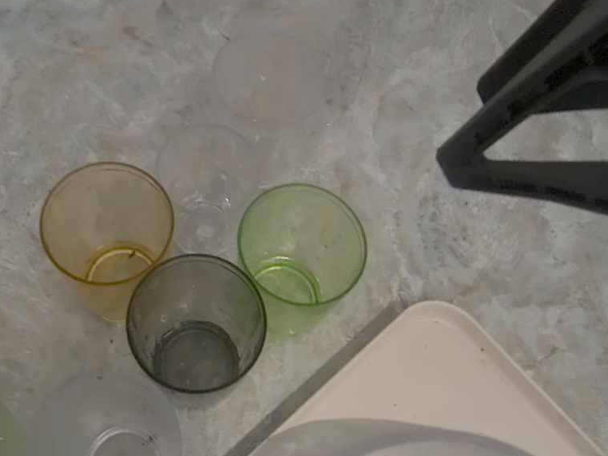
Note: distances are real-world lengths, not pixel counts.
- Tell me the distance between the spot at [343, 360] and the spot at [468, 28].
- about 32.5cm
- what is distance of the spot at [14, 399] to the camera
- about 30.8cm
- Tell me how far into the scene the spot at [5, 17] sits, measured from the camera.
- about 45.0cm
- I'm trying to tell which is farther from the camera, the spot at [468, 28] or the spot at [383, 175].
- the spot at [468, 28]
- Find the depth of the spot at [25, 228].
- about 36.5cm
